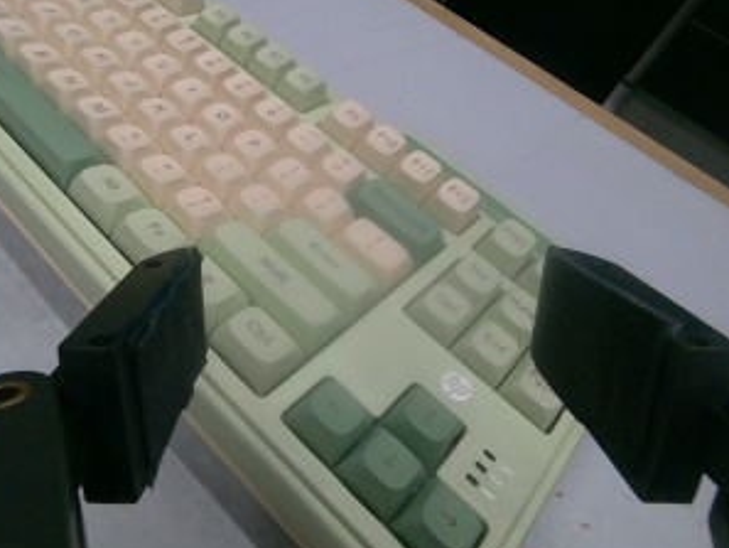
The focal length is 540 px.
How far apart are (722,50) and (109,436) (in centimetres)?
167.9

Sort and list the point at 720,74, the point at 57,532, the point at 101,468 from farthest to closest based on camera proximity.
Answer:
the point at 720,74 > the point at 101,468 > the point at 57,532

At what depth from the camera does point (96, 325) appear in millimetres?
69

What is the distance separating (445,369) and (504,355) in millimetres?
20

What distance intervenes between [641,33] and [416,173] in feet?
5.075

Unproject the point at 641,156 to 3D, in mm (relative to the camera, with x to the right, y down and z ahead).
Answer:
(201, -86, 399)

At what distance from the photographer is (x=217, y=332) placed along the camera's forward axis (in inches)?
5.82

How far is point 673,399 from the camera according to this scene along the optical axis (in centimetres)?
7.3

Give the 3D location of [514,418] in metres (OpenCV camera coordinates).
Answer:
(0.045, 0.044, 0.164)

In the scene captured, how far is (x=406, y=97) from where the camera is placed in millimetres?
338

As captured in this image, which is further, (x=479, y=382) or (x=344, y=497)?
(x=479, y=382)

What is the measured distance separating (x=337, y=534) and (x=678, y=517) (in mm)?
137

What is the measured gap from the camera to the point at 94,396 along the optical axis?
6.5 centimetres

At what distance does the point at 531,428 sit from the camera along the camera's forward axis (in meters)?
0.164

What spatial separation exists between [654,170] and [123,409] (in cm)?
40.8

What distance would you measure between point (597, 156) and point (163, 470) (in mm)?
343

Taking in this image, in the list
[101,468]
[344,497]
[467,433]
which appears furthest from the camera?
[467,433]

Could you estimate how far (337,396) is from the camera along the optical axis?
14.3cm

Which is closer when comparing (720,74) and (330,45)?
(330,45)

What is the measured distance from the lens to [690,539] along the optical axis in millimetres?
191

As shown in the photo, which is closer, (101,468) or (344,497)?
(101,468)

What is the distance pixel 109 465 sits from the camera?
68mm

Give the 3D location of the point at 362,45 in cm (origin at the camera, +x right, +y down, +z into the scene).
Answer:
(-0.2, -15.8, 36.7)
